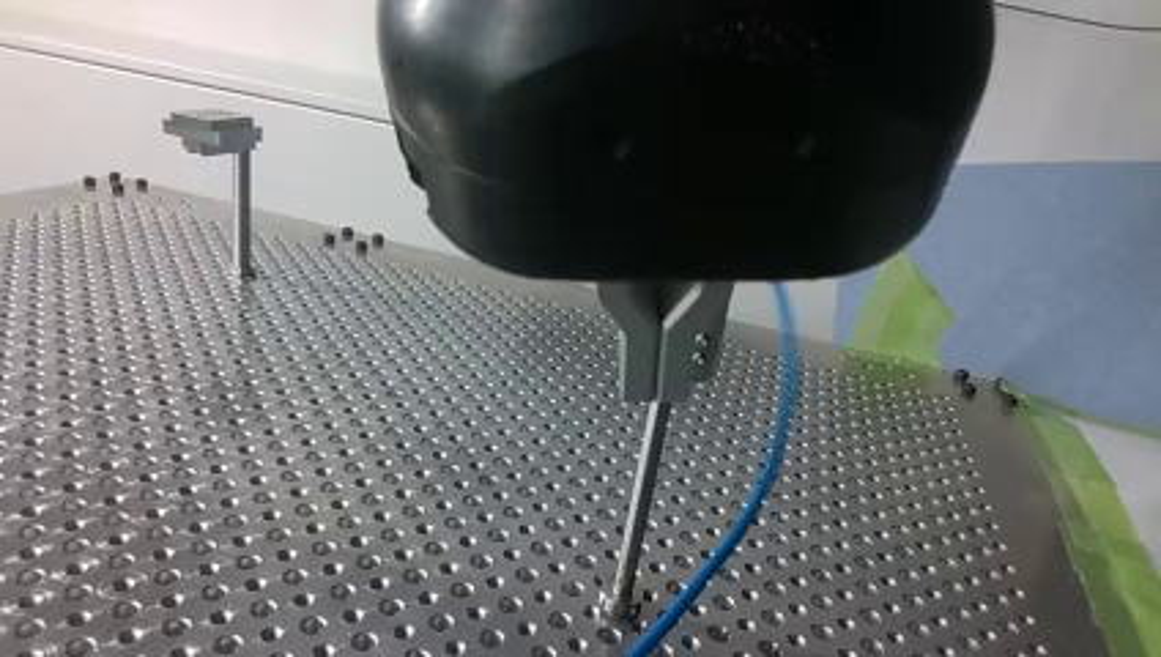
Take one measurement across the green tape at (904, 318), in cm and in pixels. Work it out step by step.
Physical span: about 6.8 cm
Edge pixels: (868, 298), (950, 322)
Span in pixels = sqrt((950 - 868)^2 + (322 - 298)^2) = 85 px
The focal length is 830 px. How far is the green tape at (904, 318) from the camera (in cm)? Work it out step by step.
Depth = focal length * physical span / span in pixels = 830 * 6.8 / 85 = 66.4 cm
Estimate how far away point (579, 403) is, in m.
0.498
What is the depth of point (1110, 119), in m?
1.135
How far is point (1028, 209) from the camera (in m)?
0.968
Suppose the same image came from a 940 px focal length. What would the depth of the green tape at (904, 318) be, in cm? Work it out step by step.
Depth = focal length * physical span / span in pixels = 940 * 6.8 / 85 = 75.2 cm
